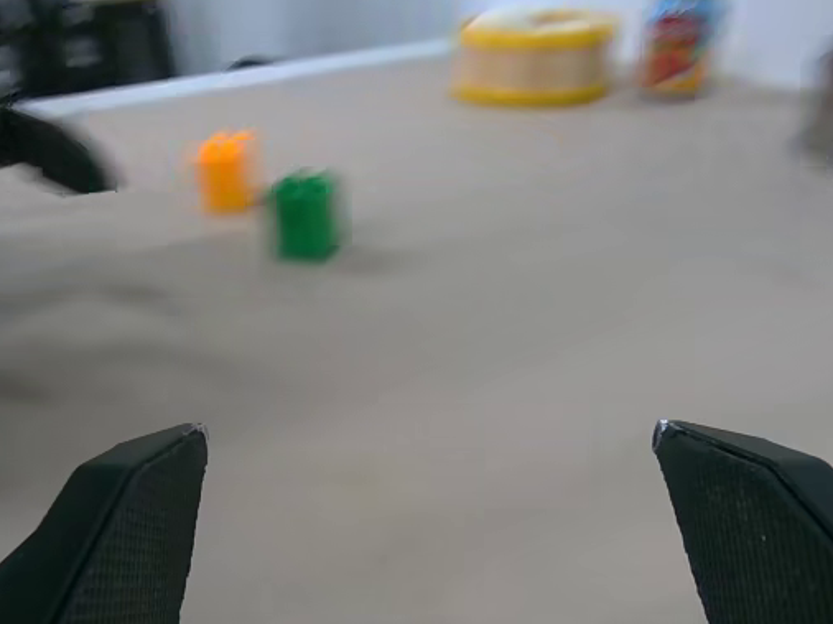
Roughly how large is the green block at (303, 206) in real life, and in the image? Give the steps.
Physical size ≈ 4.6 cm
Edges: (301, 171), (306, 259)
Size in the image = √((306 - 301)² + (259 - 171)²) = 88 px
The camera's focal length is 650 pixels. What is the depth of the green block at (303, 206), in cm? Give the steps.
Depth = focal length × physical size / size in the image = 650 × 4.6 / 88 = 34.0 cm
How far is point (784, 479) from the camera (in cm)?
7.4
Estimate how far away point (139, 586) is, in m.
0.072
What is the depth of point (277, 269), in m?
0.346
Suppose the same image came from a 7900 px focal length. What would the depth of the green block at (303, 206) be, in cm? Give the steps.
Depth = focal length × physical size / size in the image = 7900 × 4.6 / 88 = 413.0 cm
